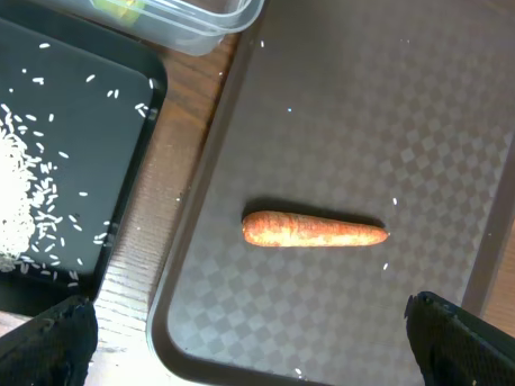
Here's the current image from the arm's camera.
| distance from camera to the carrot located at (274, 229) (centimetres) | 28.2 |
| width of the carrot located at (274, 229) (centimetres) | 2.3 |
